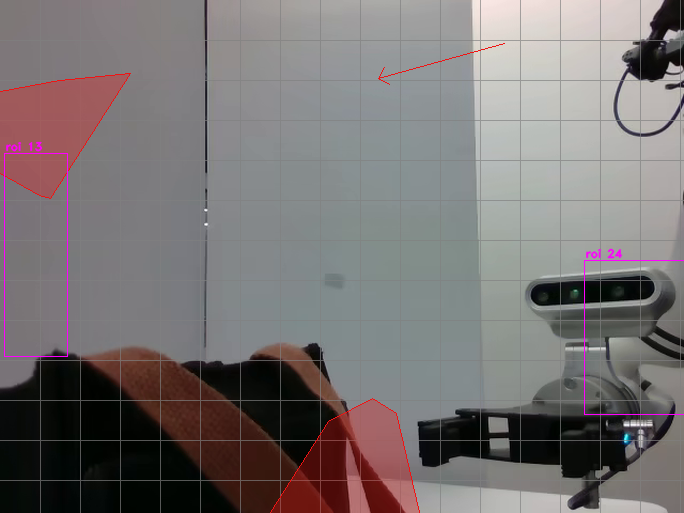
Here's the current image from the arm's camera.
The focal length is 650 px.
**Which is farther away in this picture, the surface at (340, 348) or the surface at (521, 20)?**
The surface at (521, 20).

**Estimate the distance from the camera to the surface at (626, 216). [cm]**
162.1cm.

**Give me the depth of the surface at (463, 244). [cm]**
89.6cm.

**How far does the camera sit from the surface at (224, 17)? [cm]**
96.1cm.

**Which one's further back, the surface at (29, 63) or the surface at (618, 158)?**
The surface at (618, 158).

